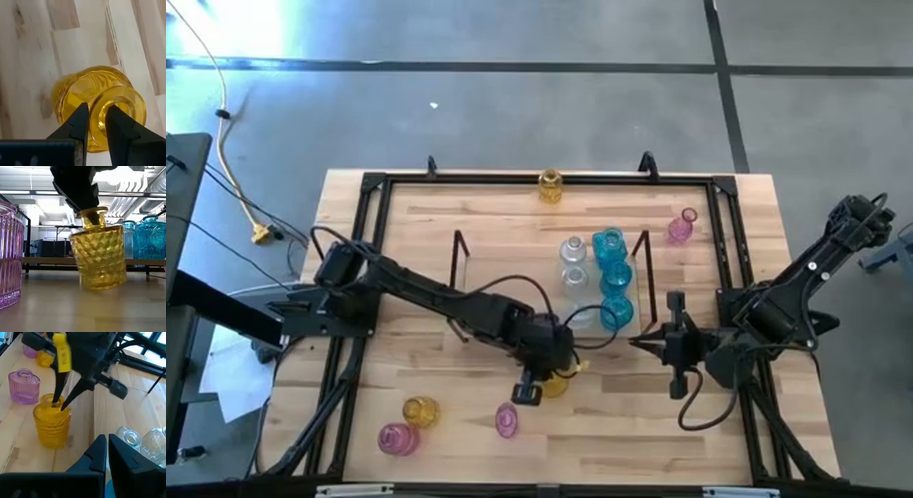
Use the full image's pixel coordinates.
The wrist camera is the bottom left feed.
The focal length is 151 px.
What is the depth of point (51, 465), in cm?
30.4
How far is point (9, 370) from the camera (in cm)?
44.1
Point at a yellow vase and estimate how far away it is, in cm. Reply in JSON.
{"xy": [51, 424], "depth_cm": 27.1}
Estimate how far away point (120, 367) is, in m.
0.670
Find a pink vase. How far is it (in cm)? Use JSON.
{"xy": [24, 387], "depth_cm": 34.5}
